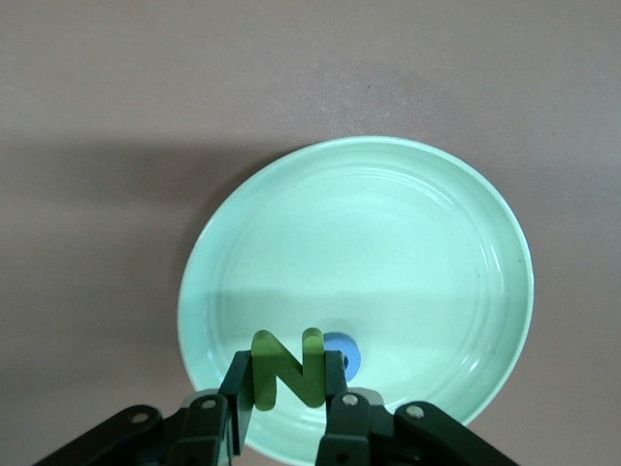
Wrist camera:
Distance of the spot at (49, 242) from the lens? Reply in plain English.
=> It's 201 mm away.
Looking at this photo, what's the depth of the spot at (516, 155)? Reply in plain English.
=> I'd estimate 218 mm.
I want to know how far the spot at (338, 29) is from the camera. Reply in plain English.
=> It's 192 mm away.
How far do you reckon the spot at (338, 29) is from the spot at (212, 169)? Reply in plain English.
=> 97 mm or so.
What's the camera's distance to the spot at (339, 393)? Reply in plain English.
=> It's about 121 mm away.
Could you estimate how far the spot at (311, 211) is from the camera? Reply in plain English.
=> Estimated at 209 mm.
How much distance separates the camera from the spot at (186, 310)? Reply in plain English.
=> I'd say 197 mm.
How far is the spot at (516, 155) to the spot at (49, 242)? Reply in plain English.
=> 267 mm
